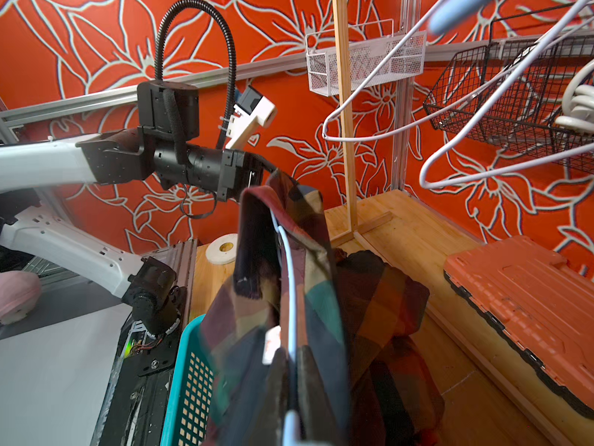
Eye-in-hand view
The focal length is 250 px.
The point at (534, 14) and the point at (103, 32): how much farther off is the second one? In millimeters, please. Just the number. 105
Say which is more distant from the camera: the point at (558, 203) or the point at (425, 61). point at (425, 61)
Length of the straight line joining the point at (425, 61) and the point at (213, 173)? In millimeters, please. Just the number. 665
depth of the point at (332, 415)
In millimeters, please. Just the number. 66
